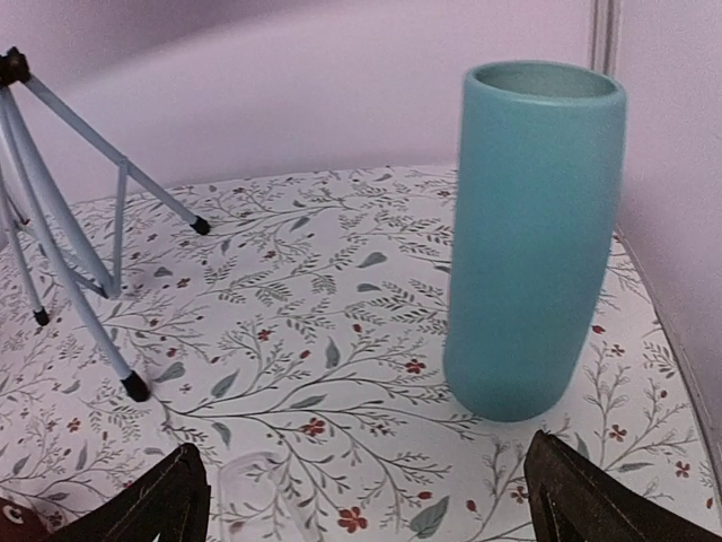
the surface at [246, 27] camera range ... 0.429 m
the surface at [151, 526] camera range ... 0.064 m
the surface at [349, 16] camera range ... 0.415 m
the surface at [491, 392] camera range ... 0.224 m
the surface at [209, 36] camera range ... 0.438 m
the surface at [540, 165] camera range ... 0.127 m
